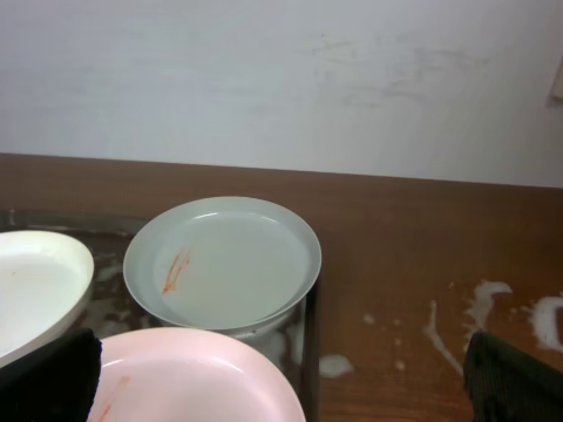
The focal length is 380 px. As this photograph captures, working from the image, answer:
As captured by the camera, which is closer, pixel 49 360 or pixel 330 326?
pixel 49 360

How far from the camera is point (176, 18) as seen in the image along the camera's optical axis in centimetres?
53.2

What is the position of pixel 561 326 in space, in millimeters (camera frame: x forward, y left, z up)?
(341, -252, -104)

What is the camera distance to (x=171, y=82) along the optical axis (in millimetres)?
576

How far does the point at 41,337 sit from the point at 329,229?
313 mm

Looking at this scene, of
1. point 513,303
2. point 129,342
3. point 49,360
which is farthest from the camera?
point 513,303

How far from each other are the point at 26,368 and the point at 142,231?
0.334 meters

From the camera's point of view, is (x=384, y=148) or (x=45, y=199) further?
(x=384, y=148)

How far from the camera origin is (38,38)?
55.8 cm

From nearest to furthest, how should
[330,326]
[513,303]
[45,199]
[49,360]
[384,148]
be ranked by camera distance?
1. [49,360]
2. [330,326]
3. [513,303]
4. [45,199]
5. [384,148]

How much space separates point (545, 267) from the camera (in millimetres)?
417

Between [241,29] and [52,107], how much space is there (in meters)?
0.335

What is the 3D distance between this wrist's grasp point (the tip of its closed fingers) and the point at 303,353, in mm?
223

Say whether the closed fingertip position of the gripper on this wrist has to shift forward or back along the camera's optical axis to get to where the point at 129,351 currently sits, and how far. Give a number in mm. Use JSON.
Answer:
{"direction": "forward", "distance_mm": 185}

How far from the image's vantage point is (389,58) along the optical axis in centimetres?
53.7

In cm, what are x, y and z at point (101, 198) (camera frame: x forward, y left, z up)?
(52.4, 24.9, 1.7)

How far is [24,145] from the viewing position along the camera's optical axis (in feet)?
2.128

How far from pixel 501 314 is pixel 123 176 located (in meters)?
0.529

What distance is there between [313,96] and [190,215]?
27.1 cm

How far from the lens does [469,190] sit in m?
0.588

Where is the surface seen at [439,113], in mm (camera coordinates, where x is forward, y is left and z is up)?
(566, -235, 146)

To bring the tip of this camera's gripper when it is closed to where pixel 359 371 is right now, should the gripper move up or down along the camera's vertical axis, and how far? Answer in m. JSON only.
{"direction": "down", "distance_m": 0.088}

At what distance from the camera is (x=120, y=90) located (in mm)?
588

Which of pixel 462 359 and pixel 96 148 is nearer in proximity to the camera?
pixel 462 359

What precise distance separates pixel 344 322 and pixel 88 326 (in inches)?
8.59

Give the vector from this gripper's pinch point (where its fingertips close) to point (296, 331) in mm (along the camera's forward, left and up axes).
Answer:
(227, -13, -67)

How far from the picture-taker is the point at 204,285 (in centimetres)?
36.3
